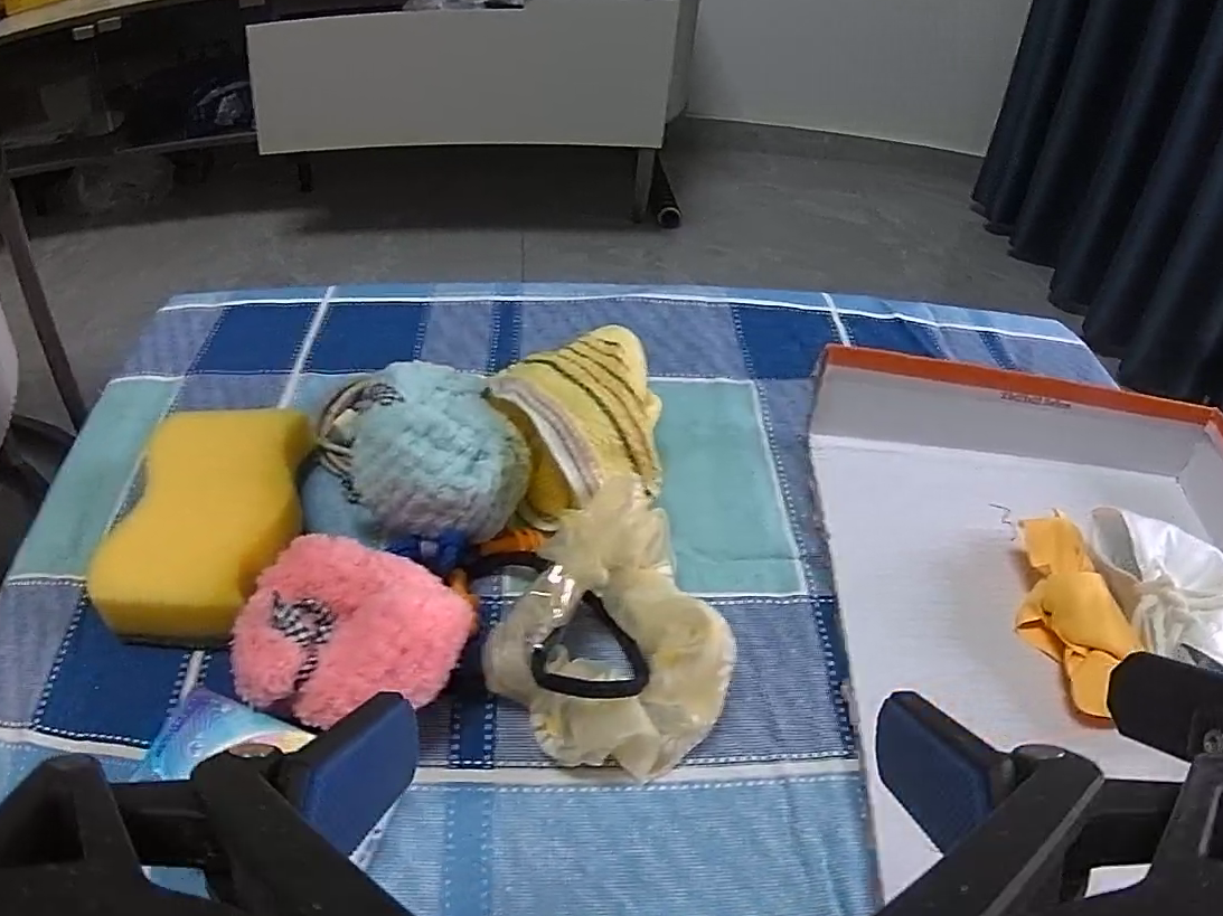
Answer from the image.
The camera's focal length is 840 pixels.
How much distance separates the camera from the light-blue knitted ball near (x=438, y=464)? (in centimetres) 26.0 cm
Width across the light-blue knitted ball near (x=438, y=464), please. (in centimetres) 6.2 cm
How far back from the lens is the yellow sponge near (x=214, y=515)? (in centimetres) 26.2 cm
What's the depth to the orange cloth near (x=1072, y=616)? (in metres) 0.276 m
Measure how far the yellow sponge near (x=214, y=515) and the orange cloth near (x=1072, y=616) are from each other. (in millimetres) 306 mm
